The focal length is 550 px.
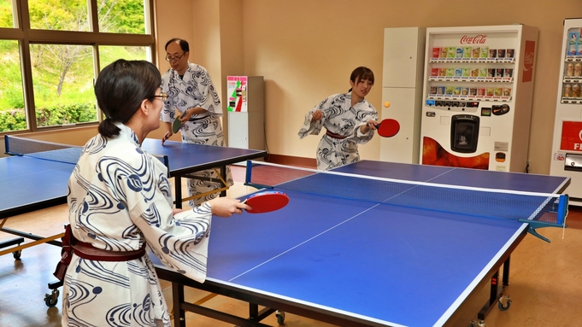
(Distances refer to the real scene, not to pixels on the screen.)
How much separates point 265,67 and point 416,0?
8.65 feet

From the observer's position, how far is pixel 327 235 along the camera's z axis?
96.2 inches

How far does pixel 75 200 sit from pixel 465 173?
2871 mm

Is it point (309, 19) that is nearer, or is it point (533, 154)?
point (533, 154)

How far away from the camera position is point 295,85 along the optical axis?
8.45m

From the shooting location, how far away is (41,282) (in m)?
4.13

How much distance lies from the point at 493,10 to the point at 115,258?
6081 mm

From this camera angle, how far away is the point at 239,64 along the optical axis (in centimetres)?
890

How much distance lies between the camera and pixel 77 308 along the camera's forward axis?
184cm

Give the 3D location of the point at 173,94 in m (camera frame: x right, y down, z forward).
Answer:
(-1.09, -0.64, 5.12)

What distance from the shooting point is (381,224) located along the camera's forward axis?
2609mm

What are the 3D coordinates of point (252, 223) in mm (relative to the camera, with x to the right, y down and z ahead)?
(-181, 282, 2615)

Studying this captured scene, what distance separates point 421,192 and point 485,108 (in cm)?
351

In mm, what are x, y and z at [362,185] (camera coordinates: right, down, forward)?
(438, 136, 3387)

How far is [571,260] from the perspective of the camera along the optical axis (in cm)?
454

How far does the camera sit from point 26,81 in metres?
6.79

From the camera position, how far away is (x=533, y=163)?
6691 mm

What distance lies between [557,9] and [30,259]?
5.98m

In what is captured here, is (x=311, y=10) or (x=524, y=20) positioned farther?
(x=311, y=10)

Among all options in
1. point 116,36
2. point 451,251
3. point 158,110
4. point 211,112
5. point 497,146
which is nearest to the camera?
point 158,110

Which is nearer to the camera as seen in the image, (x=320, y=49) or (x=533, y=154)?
(x=533, y=154)

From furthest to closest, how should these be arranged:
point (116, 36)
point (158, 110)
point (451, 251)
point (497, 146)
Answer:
1. point (116, 36)
2. point (497, 146)
3. point (451, 251)
4. point (158, 110)

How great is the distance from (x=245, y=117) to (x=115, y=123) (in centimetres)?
657
